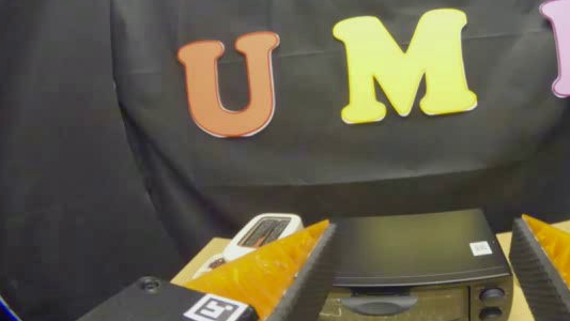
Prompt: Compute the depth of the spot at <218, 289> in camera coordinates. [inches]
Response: 4.2 in

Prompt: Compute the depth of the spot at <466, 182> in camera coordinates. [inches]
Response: 30.9 in

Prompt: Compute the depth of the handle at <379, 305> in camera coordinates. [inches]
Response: 16.4 in

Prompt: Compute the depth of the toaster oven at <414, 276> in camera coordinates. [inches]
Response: 17.5 in

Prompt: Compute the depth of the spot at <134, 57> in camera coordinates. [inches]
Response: 39.2 in

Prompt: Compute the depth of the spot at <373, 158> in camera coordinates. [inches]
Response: 33.2 in

